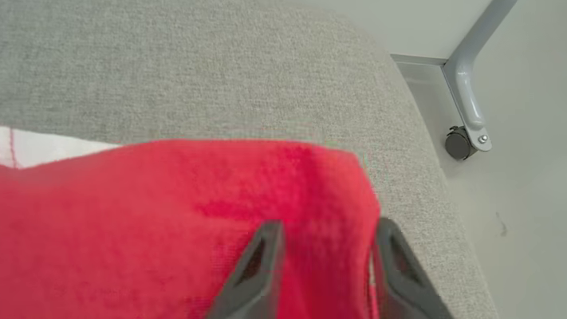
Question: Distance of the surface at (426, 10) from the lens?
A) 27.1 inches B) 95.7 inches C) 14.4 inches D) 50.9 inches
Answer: A) 27.1 inches

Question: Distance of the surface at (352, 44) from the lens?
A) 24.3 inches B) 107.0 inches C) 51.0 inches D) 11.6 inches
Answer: D) 11.6 inches

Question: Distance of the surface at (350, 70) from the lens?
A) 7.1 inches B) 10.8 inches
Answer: B) 10.8 inches

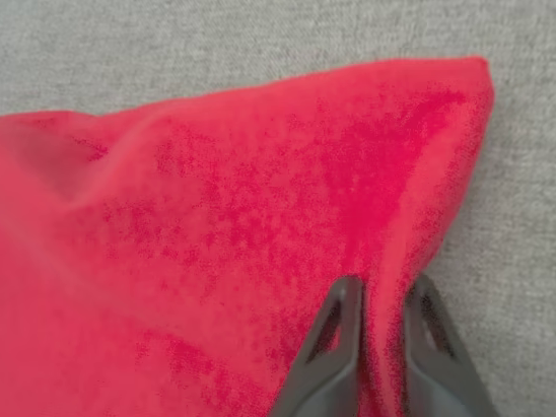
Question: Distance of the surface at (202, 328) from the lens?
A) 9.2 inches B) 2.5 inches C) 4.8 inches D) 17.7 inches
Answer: C) 4.8 inches

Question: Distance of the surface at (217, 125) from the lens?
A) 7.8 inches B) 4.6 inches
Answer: B) 4.6 inches

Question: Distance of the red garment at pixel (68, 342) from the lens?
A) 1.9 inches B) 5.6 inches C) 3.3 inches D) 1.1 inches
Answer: B) 5.6 inches

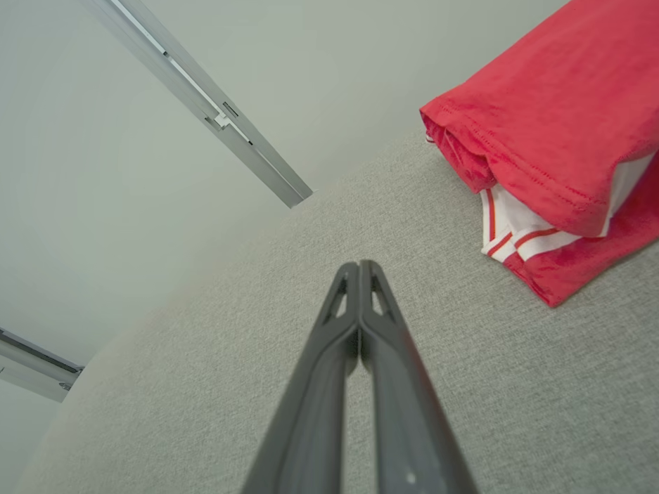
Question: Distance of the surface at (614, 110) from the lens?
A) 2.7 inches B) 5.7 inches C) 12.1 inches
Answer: B) 5.7 inches

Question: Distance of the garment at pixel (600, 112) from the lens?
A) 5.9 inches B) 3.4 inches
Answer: A) 5.9 inches

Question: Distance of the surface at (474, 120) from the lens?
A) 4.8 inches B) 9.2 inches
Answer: B) 9.2 inches

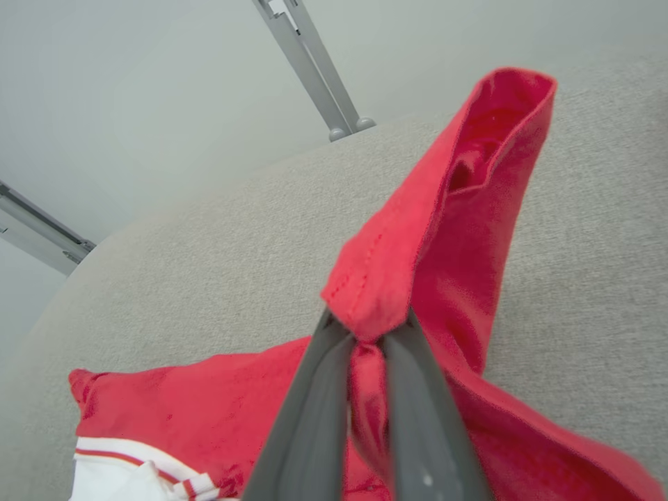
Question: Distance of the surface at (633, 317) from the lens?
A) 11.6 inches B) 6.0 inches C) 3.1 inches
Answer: B) 6.0 inches

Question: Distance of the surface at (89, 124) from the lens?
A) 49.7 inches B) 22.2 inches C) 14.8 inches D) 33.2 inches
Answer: D) 33.2 inches

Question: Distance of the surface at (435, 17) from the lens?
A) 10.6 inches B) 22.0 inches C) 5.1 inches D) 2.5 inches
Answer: B) 22.0 inches

